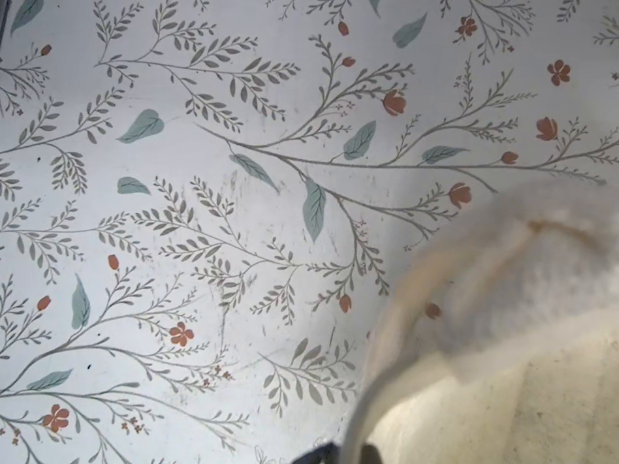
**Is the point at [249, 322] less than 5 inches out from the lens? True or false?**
false

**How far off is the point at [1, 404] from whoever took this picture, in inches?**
The point at [1, 404] sits about 11.9 inches away.

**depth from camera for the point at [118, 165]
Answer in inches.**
It's about 12.2 inches away.

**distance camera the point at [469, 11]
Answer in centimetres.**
29.9 centimetres or so.

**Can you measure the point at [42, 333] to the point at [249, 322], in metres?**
About 0.134 metres apart.

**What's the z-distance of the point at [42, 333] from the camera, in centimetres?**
The camera is 30.3 centimetres from the point at [42, 333].

